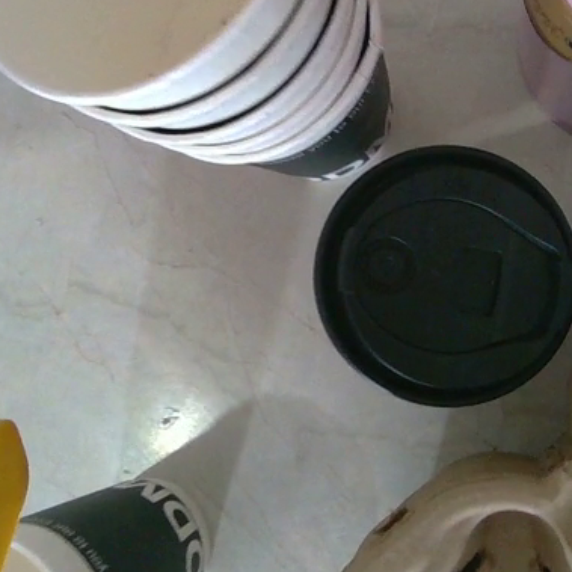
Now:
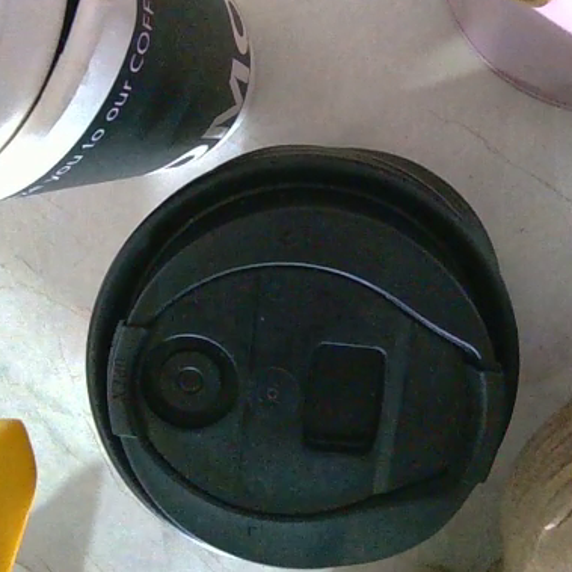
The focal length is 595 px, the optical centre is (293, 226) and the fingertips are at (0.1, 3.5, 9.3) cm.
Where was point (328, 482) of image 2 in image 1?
[467, 332]
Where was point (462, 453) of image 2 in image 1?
[547, 316]
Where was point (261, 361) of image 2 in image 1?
[430, 254]
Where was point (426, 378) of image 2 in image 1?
[526, 270]
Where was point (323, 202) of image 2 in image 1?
[467, 166]
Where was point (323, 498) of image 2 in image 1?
[464, 342]
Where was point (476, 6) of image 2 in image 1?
[548, 75]
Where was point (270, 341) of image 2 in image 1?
[435, 243]
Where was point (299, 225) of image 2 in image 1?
[454, 177]
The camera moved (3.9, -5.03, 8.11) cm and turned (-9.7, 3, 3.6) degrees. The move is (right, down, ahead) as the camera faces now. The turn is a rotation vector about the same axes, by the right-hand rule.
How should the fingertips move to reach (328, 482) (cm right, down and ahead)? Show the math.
Same point in image 1: (467, 332)
Lens distortion: small
With the camera's turn undone = (467, 332) rotated by (9.7, -3, -3.6) degrees = (434, 220)
Disparity in y = 220 - 482 = -262 px
Pixels from centre = 220 - 226 = -6 px
Depth = (focal length · move down - pixels from centre · move ahead) / disparity = (595 · (-5.03) - (-6) · 8.11) / (-262) = (-2992.85 - (-48.66)) / (-262) = -2944.19 / (-262) = 11.2 cm
Right of the camera = (x - centre x) · depth / focal length = (328 - 293) · 11.2 / 595 = 0.7 cm
Down from the camera = (y - centre y) · depth / focal length = (482 - 226) · 11.2 / 595 = 4.8 cm
Offset = (right, down, depth) - fingertips = (0.7, 4.8, 11.2) - (0.1, 3.5, 9.3) = (0.6, 1.3, 1.9) cm
Would closing now pinch that exact spot? no
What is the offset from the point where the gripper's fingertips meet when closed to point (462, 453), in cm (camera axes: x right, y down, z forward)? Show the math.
Same point in image 1: (547, 316)
Lens distortion: small
With the camera's turn undone = (547, 316) rotated by (9.7, -3, -3.6) degrees = (511, 199)
Disparity in y = 199 - 453 = -254 px
Pixels from centre = 199 - 226 = -27 px
Depth = (focal length · move down - pixels from centre · move ahead) / disparity = (595 · (-5.03) - (-27) · 8.11) / (-254) = (-2992.85 - (-218.97)) / (-254) = -2773.88 / (-254) = 10.9 cm
Right of the camera = (x - centre x) · depth / focal length = (462 - 293) · 10.9 / 595 = 3.1 cm
Down from the camera = (y - centre y) · depth / focal length = (453 - 226) · 10.9 / 595 = 4.2 cm
Offset = (right, down, depth) - fingertips = (3.1, 4.2, 10.9) - (0.1, 3.5, 9.3) = (3.0, 0.7, 1.6) cm
Would closing now pinch that exact spot? maybe
